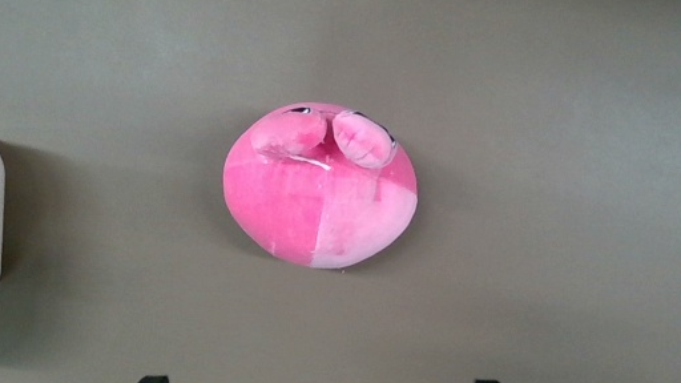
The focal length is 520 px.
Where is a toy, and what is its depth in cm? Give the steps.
Position in the image: (321, 185)
Endpoints: (257, 122), (384, 249)
Span in the image = √((384 − 257)² + (249 − 122)²) = 180 px
Real span ≈ 16.4 cm
Depth = focal length × real span ÷ span in the image = 520 × 16.4 ÷ 180 = 47.4 cm
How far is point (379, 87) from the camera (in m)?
0.569
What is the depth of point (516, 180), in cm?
58.3
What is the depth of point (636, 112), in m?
0.578
